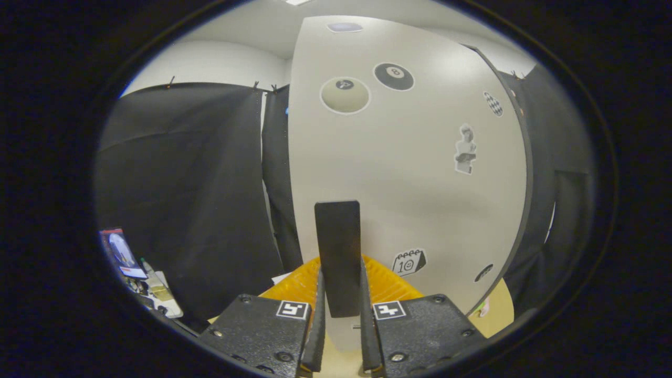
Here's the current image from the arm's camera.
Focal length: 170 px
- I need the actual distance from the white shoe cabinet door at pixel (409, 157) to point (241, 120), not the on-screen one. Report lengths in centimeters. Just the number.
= 115.1
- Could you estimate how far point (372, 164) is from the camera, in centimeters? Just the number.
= 16.3
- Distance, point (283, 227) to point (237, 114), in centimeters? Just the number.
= 94.9
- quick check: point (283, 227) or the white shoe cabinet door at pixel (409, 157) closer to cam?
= white shoe cabinet door at pixel (409, 157)
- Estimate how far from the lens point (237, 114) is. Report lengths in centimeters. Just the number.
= 86.1
